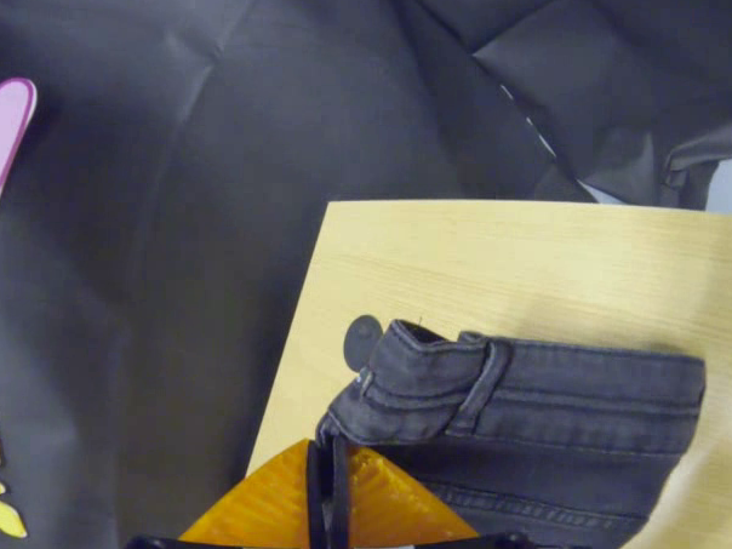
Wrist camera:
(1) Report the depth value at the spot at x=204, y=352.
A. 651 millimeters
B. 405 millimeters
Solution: B
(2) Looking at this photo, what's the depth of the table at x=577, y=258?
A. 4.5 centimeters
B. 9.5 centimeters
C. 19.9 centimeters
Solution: C
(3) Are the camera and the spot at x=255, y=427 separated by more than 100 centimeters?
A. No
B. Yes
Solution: A
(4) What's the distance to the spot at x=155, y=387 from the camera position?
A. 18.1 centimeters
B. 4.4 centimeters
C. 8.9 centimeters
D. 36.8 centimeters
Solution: D
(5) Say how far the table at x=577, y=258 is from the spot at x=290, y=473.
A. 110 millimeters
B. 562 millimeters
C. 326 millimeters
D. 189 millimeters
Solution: D
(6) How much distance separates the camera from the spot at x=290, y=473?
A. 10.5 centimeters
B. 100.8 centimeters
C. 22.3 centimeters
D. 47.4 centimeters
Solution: A
